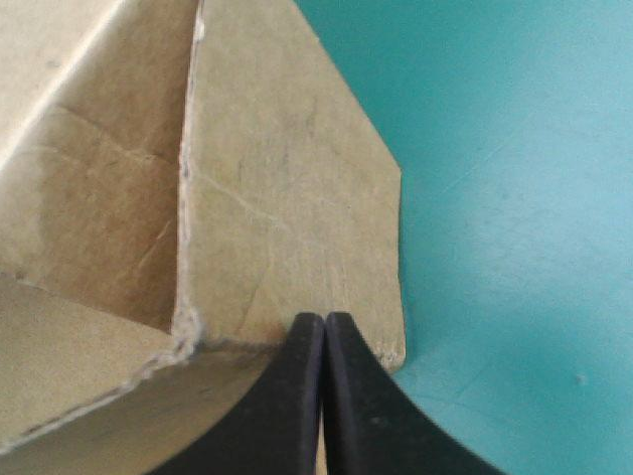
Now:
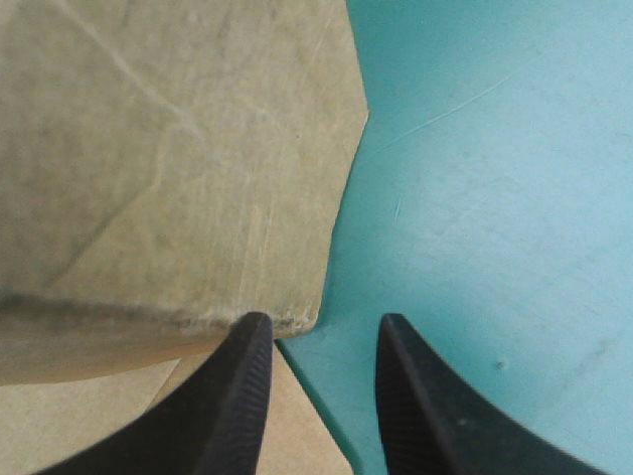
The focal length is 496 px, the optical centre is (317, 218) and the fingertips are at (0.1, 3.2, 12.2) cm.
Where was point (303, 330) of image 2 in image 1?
[395, 364]
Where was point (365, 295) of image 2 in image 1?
[444, 333]
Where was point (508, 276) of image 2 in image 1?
[567, 297]
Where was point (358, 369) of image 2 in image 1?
[454, 405]
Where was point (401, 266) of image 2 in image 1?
[469, 304]
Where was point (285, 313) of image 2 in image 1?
[375, 348]
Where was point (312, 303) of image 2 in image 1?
[397, 339]
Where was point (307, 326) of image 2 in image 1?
[398, 360]
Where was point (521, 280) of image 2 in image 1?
[580, 298]
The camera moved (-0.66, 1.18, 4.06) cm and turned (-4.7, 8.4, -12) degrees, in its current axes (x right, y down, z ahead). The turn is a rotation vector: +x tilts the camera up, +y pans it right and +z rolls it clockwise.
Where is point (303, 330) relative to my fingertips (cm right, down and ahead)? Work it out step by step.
In image 1: (395, 364)
Lens distortion: small
Corrected for the turn = (395, 364) rotated by (4.7, -8.4, 12) degrees = (294, 325)
Shift in x = 294 - 303 = -9 px, too small to triangulate
Estimated depth ≈ 20.8 cm
Right of the camera = (x - centre x) · depth / focal length = (303 - 317) · 20.8 / 496 = -0.6 cm
Down from the camera = (y - centre y) · depth / focal length = (330 - 218) · 20.8 / 496 = 4.7 cm
From the fingertips = (right, down, depth) - fingertips = (-0.6, 4.7, 20.8) - (0.1, 3.2, 12.2) = (-0.7, 1.5, 8.6) cm
Would closing now pinch that exact spot? no
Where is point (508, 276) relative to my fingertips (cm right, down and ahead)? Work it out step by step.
In image 1: (567, 297)
Lens distortion: small
Corrected for the turn = (567, 297) rotated by (4.7, -8.4, 12) degrees = (464, 292)
Shift in x = 464 - 508 = -44 px
Pixels from centre = 464 - 317 = 147 px
Depth = (focal length · move right - pixels from centre · move ahead) / shift = (496 · (-0.66) - 147 · 4.06) / (-44) = (-327.36 - 596.82) / (-44) = -924.18 / (-44) = 21.0 cm
Right of the camera = (x - centre x) · depth / focal length = (508 - 317) · 21.0 / 496 = 8.1 cm
Down from the camera = (y - centre y) · depth / focal length = (276 - 218) · 21.0 / 496 = 2.5 cm
From the fingertips = (right, down, depth) - fingertips = (8.1, 2.5, 21.0) - (0.1, 3.2, 12.2) = (8.0, -0.7, 8.8) cm
Would closing now pinch that exact spot? no
